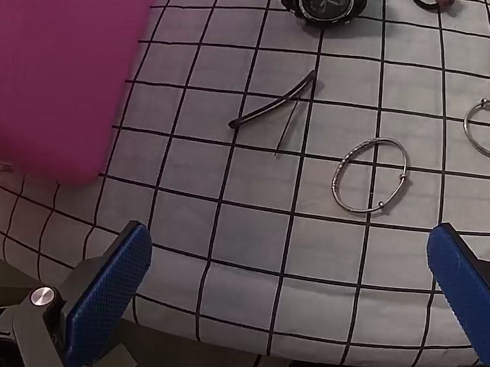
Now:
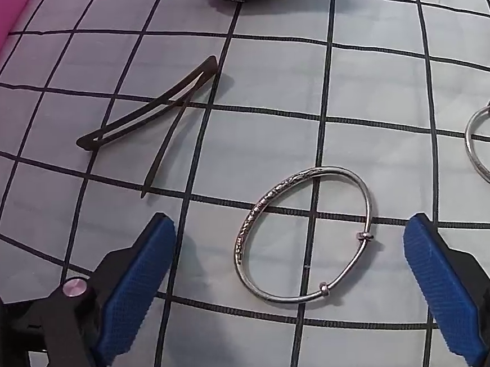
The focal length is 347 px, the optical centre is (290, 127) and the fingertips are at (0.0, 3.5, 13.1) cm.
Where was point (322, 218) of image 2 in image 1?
[380, 166]
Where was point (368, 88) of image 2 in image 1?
[406, 90]
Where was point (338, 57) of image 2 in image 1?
[388, 70]
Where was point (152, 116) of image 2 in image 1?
[276, 106]
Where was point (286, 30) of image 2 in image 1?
[354, 50]
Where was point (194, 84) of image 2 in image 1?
[302, 87]
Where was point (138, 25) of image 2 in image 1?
[252, 42]
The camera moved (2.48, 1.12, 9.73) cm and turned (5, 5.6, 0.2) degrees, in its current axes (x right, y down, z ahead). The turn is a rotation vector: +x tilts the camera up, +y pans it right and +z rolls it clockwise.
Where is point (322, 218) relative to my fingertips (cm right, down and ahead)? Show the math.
Same point in image 1: (380, 166)
Lens distortion: too large to triangulate
Depth ~ 12.2 cm
Right of the camera = (x - centre x) * depth / focal length = (322 - 290) * 12.2 / 347 = 1.1 cm
Down from the camera = (y - centre y) * depth / focal length = (218 - 127) * 12.2 / 347 = 3.2 cm
From the fingertips = (right, down, depth) - fingertips = (1.1, 3.2, 12.2) - (0.0, 3.5, 13.1) = (1.1, -0.3, -0.9) cm
If I closed now, would that point be between the fingertips? yes
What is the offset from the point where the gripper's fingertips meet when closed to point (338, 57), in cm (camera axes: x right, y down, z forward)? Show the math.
Same point in image 1: (388, 70)
Lens distortion: small
Without the rotation = (388, 70) rotated by (-5, -5.6, -0.2) degrees = (351, 101)
Disparity in y = 101 - 57 = 44 px
Pixels from centre = 101 - 127 = -26 px
Depth = (focal length * move down - pixels from centre * move ahead) / disparity = (347 * 1.12 - (-26) * 9.73) / 44 = (388.64 - (-252.98)) / 44 = 641.62 / 44 = 14.6 cm
Right of the camera = (x - centre x) * depth / focal length = (338 - 290) * 14.6 / 347 = 2.0 cm
Down from the camera = (y - centre y) * depth / focal length = (57 - 127) * 14.6 / 347 = -2.9 cm
From the fingertips = (right, down, depth) - fingertips = (2.0, -2.9, 14.6) - (0.0, 3.5, 13.1) = (2.0, -6.4, 1.5) cm
If I closed now, would that point be between the fingertips? no
